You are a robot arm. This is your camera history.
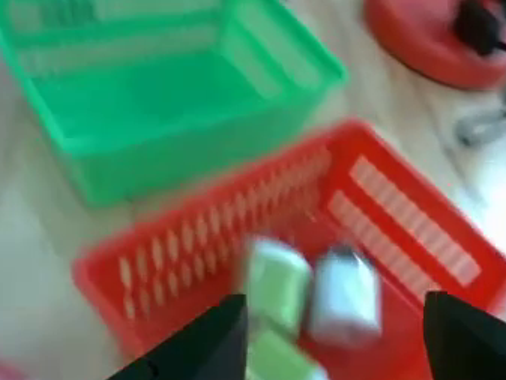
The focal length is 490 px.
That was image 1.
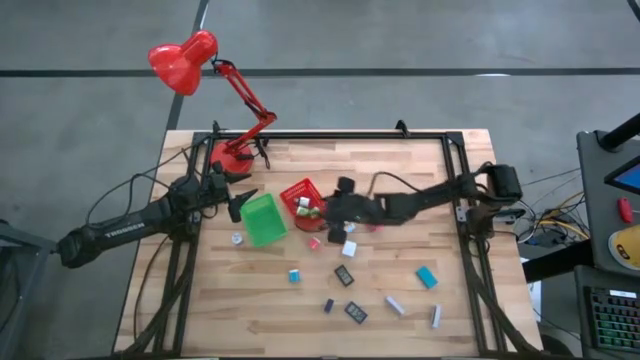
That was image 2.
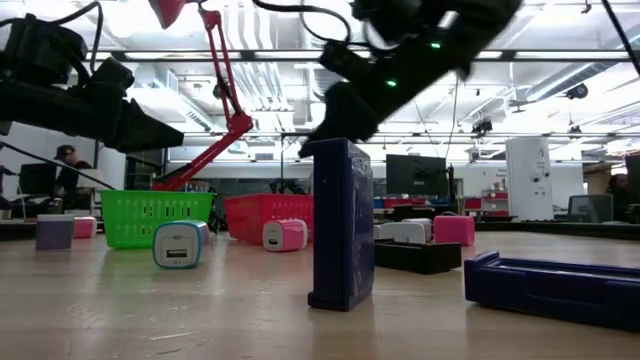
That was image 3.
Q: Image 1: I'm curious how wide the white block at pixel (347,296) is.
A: 1.3 inches
